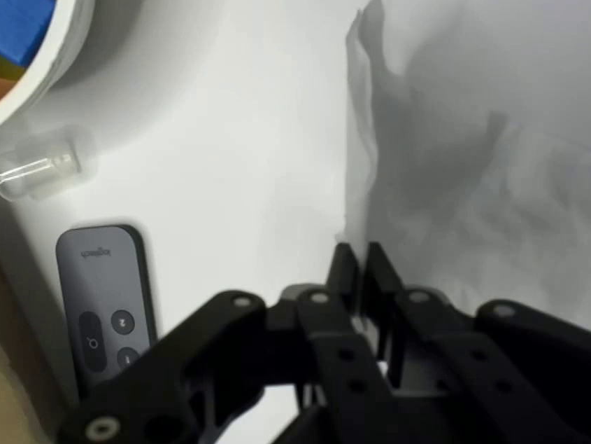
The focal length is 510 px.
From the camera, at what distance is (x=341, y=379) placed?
92mm

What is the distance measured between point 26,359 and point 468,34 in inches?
10.09

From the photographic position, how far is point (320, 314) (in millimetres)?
121

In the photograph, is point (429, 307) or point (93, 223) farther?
point (93, 223)

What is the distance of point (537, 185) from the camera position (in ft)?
0.717

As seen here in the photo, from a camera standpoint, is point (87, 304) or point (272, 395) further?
point (87, 304)

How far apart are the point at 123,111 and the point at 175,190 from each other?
0.047 meters

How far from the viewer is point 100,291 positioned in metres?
0.253

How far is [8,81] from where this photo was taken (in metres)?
0.219

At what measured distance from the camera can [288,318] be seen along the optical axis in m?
0.122

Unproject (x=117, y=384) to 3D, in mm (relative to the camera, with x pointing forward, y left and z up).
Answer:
(93, 33, -30)

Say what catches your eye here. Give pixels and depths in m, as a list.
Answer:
- tissue (546, 245): 0.220 m

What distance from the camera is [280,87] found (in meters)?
0.232

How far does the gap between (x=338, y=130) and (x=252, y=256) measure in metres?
0.071

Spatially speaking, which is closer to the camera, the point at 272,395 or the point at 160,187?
the point at 272,395

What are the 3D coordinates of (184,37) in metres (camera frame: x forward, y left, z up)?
(0.236, 0.052, 0.086)

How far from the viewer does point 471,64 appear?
0.218 meters

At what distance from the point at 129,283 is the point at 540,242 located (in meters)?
0.187
